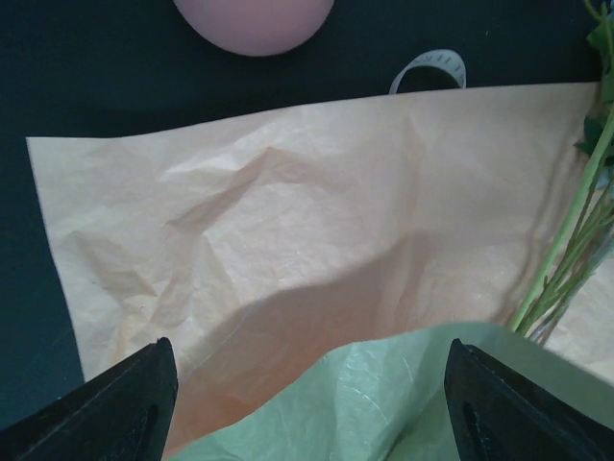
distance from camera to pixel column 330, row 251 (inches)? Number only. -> 11.7
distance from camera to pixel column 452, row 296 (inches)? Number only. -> 12.4
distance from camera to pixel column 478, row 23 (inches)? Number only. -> 12.5
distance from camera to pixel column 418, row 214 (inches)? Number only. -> 12.1
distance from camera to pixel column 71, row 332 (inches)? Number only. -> 10.9
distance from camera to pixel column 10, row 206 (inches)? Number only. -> 10.5
